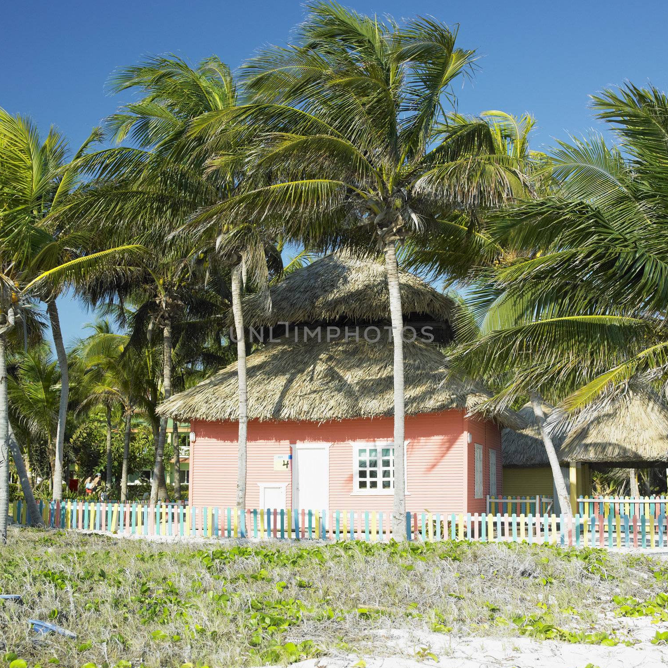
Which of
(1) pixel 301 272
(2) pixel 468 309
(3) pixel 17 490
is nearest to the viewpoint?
(2) pixel 468 309

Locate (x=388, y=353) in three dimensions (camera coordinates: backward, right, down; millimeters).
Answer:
(-18211, 1319, 472)

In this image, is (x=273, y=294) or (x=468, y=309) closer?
(x=468, y=309)

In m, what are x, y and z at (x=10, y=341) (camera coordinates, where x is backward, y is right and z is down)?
(-22.11, -9.53, 0.23)

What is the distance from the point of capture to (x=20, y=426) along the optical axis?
27.7 metres

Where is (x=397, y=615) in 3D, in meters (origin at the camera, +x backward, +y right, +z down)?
(-6.55, 0.55, 2.45)

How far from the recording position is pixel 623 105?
984 cm

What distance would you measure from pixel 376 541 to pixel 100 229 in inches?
323

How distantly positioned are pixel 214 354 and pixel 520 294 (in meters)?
18.2

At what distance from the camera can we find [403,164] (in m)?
14.2

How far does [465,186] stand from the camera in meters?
12.8

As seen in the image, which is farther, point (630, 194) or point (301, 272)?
point (301, 272)

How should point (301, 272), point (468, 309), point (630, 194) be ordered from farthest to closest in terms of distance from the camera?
point (301, 272) > point (468, 309) > point (630, 194)

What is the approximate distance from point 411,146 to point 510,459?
12.5m

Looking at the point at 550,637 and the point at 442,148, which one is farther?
the point at 442,148

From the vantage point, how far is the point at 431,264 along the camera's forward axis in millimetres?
16726

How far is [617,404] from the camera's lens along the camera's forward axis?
12511 mm

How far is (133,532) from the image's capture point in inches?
594

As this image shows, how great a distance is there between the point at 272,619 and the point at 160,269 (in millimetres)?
15928

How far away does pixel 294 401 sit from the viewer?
677 inches

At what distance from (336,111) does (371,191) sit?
1.58m

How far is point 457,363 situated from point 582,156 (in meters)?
3.50

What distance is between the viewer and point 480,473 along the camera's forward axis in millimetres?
18606
